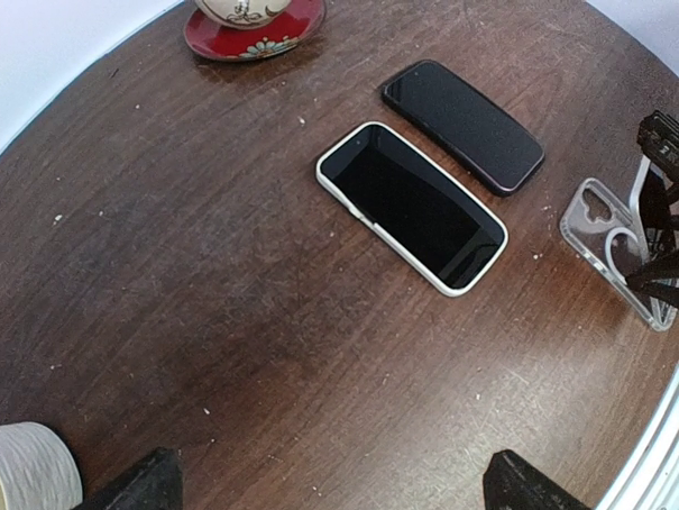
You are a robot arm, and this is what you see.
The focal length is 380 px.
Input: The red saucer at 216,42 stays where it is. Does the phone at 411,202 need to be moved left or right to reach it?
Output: Left
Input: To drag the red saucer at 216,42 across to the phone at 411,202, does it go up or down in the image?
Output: Down
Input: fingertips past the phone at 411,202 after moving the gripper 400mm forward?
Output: Yes
